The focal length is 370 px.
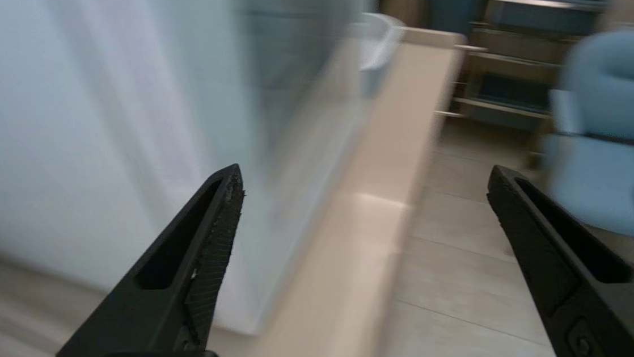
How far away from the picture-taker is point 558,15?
1.611 m

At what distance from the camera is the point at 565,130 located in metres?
1.152

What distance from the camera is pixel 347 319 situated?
0.354 metres

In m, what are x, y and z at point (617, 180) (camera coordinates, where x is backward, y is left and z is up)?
(-1.229, -1.040, -0.008)

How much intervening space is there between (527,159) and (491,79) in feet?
1.517

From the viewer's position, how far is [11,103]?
0.706ft

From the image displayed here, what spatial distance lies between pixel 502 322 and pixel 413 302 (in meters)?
0.330

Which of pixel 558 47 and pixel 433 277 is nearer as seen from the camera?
pixel 433 277

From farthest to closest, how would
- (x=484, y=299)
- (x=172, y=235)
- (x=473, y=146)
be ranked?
(x=473, y=146) > (x=484, y=299) > (x=172, y=235)

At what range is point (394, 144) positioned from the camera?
57.3 centimetres

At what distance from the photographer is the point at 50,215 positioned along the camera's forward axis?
0.977 feet

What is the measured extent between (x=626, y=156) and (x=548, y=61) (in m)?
0.681

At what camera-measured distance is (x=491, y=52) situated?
183.2cm

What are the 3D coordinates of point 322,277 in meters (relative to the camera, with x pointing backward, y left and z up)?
(-0.390, -0.006, -0.104)

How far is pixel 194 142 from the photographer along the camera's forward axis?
0.191 meters

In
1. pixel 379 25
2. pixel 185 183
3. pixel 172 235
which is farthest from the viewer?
pixel 379 25

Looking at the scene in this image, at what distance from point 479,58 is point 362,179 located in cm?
163.5

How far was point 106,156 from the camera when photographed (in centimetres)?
22.0

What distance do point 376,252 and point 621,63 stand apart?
4.722 ft

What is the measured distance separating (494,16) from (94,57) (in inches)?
74.85

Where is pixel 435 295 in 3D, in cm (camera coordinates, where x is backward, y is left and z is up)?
(-139.5, -45.8, -44.8)

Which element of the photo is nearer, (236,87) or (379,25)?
(236,87)
